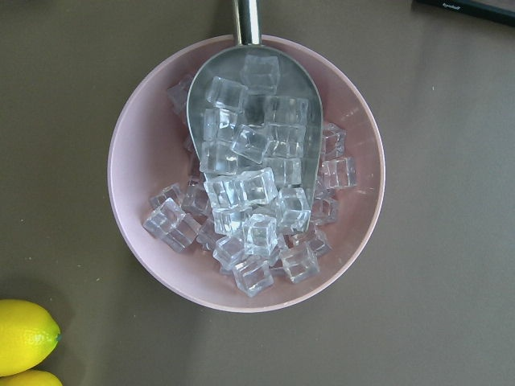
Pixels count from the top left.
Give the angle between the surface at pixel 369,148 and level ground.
76°
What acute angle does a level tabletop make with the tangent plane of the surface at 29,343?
38°
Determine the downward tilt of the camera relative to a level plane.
86°
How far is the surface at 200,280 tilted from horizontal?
79°
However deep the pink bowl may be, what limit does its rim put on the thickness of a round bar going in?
19.4 centimetres
